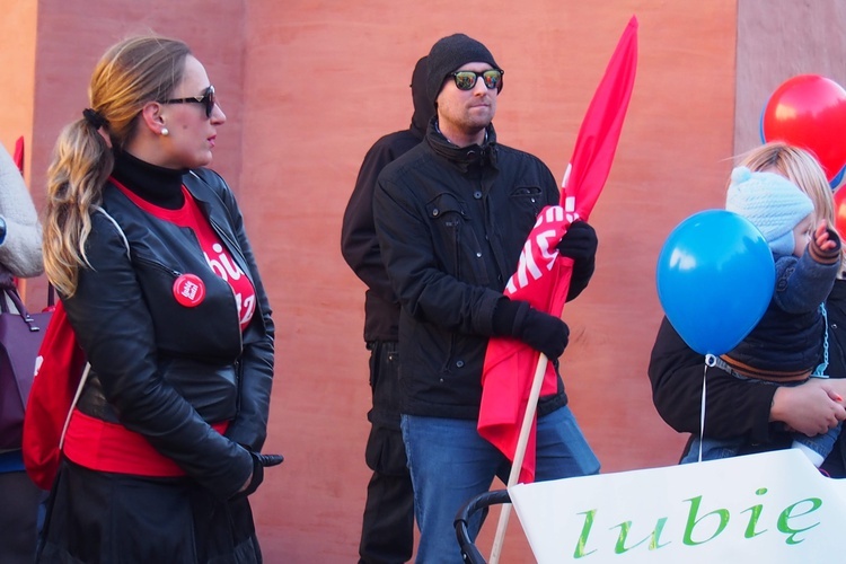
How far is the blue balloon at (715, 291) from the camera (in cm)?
586.7
